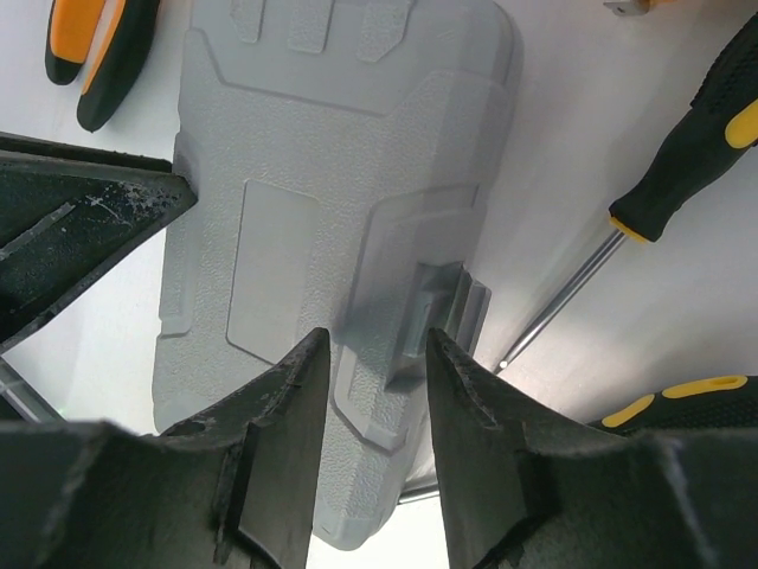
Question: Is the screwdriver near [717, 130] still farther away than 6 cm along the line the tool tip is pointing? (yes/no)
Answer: no

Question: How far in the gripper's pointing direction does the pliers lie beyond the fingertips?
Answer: Roughly 17.6 cm ahead of the tips.

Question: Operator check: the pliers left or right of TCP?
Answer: It's left for the pliers.

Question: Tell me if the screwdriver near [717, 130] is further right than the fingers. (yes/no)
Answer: yes

